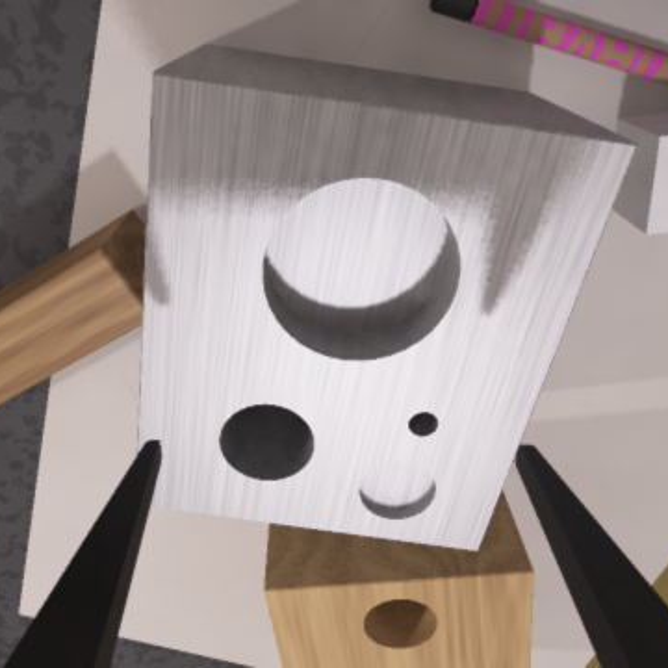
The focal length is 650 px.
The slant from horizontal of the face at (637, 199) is 90 deg.
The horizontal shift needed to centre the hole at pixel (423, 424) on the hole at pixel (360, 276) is 4.5cm.
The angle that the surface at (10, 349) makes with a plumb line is 90 deg.
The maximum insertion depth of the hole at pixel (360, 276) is 1.5cm.
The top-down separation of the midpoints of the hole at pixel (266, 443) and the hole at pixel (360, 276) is 5.4cm.
